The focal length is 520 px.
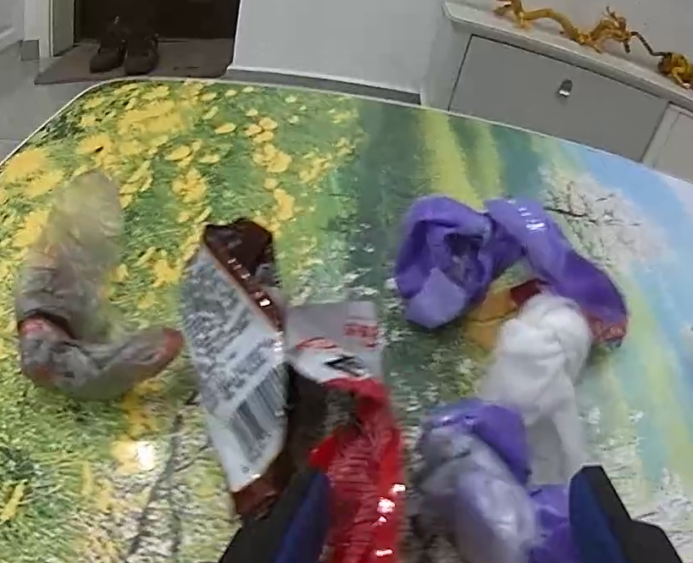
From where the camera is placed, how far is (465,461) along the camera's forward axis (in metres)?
0.13

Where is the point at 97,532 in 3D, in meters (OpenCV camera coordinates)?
(-0.078, 0.070, 0.129)

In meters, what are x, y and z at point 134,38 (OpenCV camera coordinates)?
(-0.826, -0.906, 1.681)

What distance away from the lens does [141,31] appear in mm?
1698

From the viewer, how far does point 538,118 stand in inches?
49.13

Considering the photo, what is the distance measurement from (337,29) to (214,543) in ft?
5.06

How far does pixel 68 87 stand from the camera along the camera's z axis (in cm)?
159.4

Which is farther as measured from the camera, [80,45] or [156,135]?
[80,45]

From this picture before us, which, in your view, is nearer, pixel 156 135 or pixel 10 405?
pixel 10 405

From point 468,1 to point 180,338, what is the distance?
58.26 inches

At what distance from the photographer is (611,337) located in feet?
0.68

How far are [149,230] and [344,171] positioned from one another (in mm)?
118

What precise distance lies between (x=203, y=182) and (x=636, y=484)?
9.95 inches

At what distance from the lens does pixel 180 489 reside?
0.14 metres

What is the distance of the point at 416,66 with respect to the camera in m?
1.48

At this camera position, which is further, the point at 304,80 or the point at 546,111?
the point at 304,80

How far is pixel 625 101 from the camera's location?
118.1 cm

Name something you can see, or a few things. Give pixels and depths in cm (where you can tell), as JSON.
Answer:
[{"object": "crumpled purple-and-clear bag", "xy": [492, 505]}, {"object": "barcode wrapper", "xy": [238, 361], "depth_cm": 15.0}, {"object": "purple bag", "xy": [484, 260], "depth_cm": 18.9}, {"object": "white tissue wad", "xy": [543, 361], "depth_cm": 15.4}, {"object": "landscape-print table", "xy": [35, 531], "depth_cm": 12.5}, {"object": "red wrapper", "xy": [365, 531], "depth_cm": 11.1}]
